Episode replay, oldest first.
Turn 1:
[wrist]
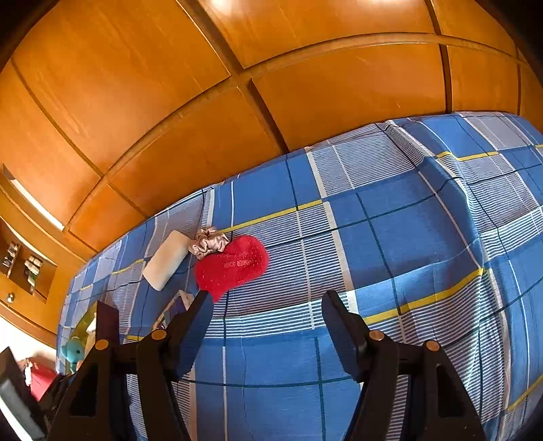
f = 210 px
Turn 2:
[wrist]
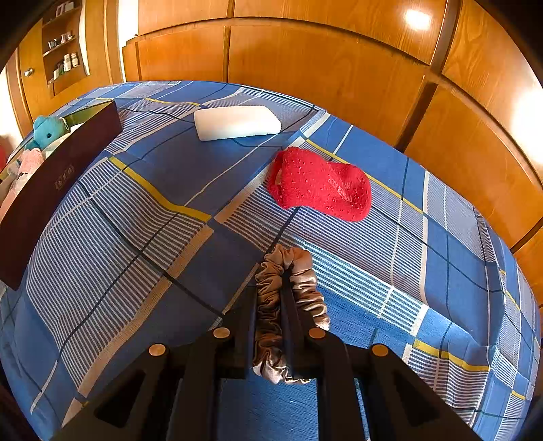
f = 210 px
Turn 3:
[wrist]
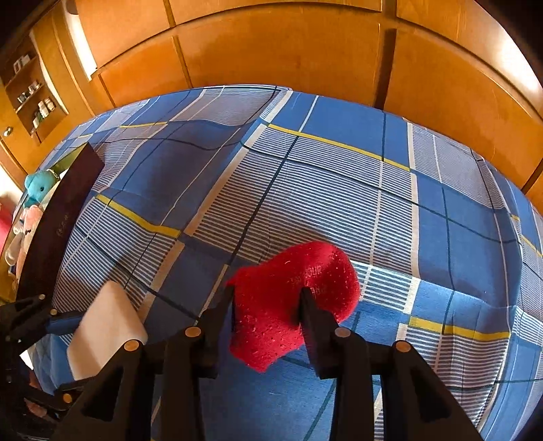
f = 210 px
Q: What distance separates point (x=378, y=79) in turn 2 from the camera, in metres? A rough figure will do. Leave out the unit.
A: 0.23
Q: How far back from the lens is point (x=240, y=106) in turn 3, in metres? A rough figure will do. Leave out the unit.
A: 0.26
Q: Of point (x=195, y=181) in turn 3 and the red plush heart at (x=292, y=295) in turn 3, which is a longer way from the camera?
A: point (x=195, y=181) in turn 3
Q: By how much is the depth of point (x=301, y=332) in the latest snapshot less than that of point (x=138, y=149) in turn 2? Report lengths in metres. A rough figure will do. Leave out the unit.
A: 0.09
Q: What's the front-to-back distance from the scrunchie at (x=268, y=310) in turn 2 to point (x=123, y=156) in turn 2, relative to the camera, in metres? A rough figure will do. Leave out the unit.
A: 0.07
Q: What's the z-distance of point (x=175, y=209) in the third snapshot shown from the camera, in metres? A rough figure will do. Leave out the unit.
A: 0.17
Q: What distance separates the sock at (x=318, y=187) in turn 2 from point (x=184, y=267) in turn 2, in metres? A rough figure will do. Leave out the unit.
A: 0.11
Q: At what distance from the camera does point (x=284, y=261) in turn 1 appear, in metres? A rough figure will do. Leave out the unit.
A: 0.23
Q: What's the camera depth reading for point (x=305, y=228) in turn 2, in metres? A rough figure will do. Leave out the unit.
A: 0.16
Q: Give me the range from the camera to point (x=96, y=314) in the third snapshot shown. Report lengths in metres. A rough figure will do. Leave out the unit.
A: 0.11
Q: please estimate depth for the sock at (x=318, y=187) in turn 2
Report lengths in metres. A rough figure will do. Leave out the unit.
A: 0.15
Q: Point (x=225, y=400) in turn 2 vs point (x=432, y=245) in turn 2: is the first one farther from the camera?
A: no
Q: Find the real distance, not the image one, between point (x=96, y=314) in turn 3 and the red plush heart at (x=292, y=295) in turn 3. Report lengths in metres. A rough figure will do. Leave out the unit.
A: 0.14
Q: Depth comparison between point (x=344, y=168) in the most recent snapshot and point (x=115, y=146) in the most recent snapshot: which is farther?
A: point (x=115, y=146) in the most recent snapshot
